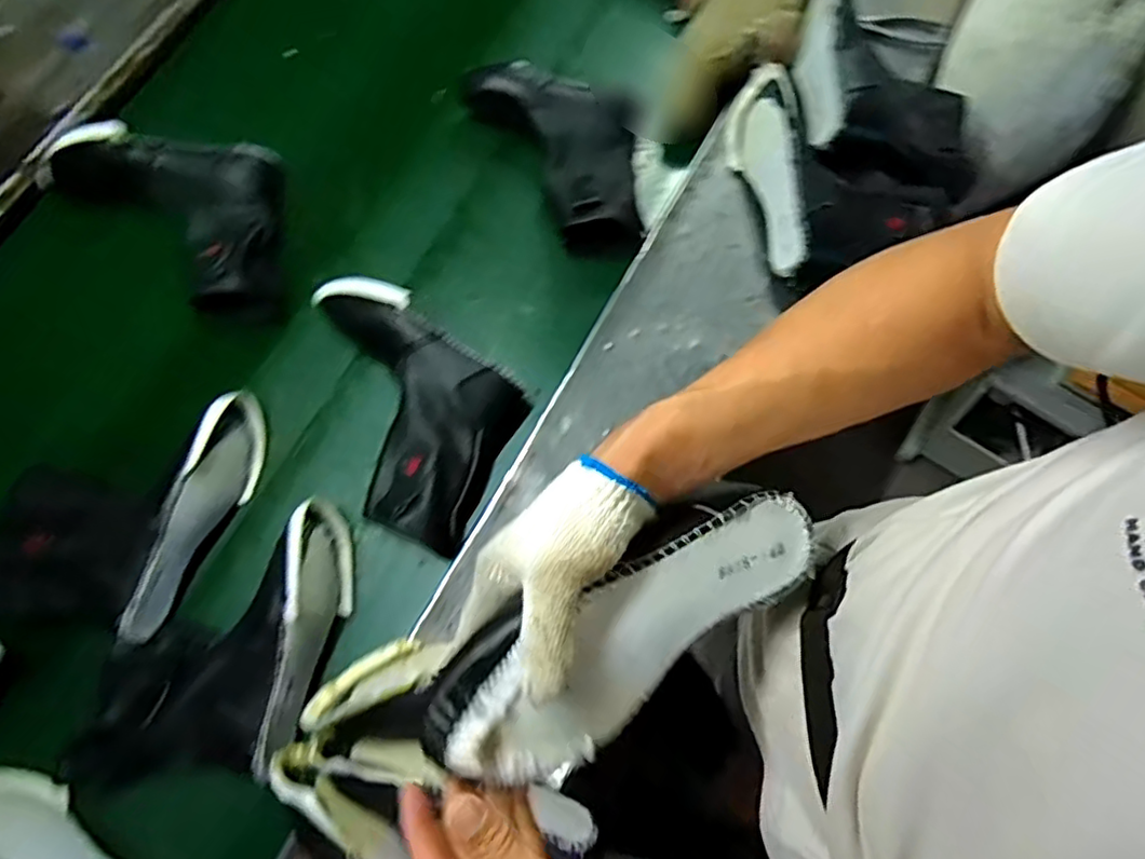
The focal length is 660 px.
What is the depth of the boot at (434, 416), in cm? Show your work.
Edge pixels: (311, 297), (531, 411)
True size ~ 30.6 cm
Size in the image = sqrt((531 - 311)**2 + (411 - 297)**2) = 248 px
Depth = focal length * true size / size in the image = 660 * 30.6 / 248 = 81.4 cm
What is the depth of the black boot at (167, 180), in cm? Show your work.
Edge pixels: (40, 162), (284, 207)
True size ~ 32.3 cm
Size in the image = sqrt((284 - 40)**2 + (207 - 162)**2) = 248 px
Depth = focal length * true size / size in the image = 660 * 32.3 / 248 = 86.0 cm
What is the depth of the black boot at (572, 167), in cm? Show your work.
Edge pixels: (501, 62), (633, 242)
True size ~ 31.3 cm
Size in the image = sqrt((633 - 501)**2 + (242 - 62)**2) = 223 px
Depth = focal length * true size / size in the image = 660 * 31.3 / 223 = 92.6 cm
